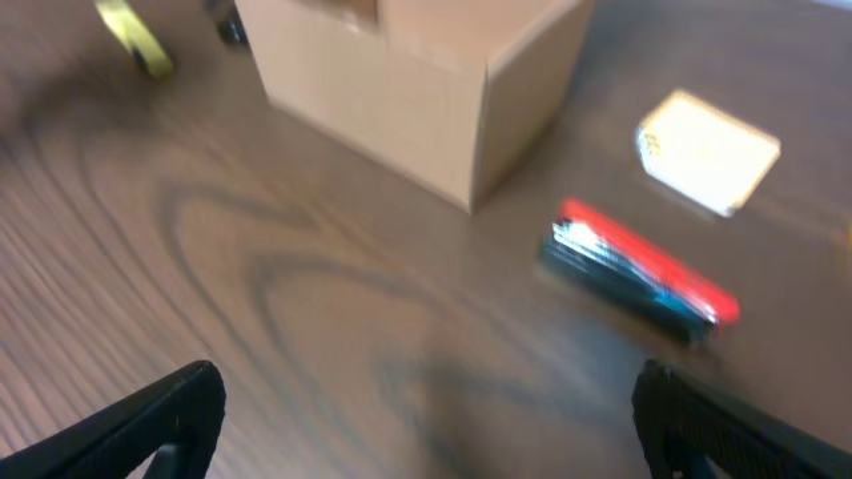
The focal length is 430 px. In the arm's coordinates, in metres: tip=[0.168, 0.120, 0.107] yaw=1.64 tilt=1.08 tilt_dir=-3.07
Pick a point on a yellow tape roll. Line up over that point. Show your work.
Yellow tape roll: pixel (125, 25)
Where the gripper would land: below the picture
Gap right in the picture ≈ -0.268 m
Gap up in the picture ≈ 0.349 m
Picture right, in the arm's axes = (cos(yaw), sin(yaw)) = (cos(1.64), sin(1.64)) = (-0.069, 0.998)
Picture up, in the arm's axes = (-sin(yaw), cos(yaw)) = (-0.998, -0.069)
Move = gap right × picture right + gap up × picture up = -0.268 × (-0.069, 0.998) + 0.349 × (-0.998, -0.069) = (-0.330, -0.292) m
Goal = tip + move = (0.168, 0.120) + (-0.330, -0.292) = (-0.162, -0.172) m
Distance to move = √((-0.330)² + (-0.292)²) = 0.441 m
Already lined up (within 0.02 m)? 0.441 ≥ 0.02, so no
